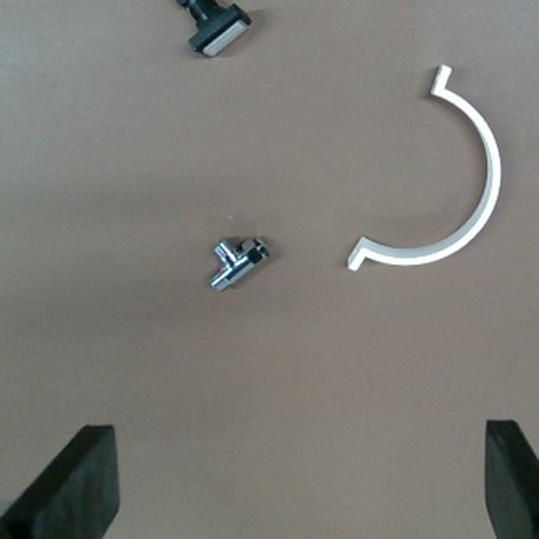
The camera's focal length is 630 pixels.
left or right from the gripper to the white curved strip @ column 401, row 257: right
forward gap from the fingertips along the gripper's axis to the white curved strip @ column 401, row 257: 39 centimetres
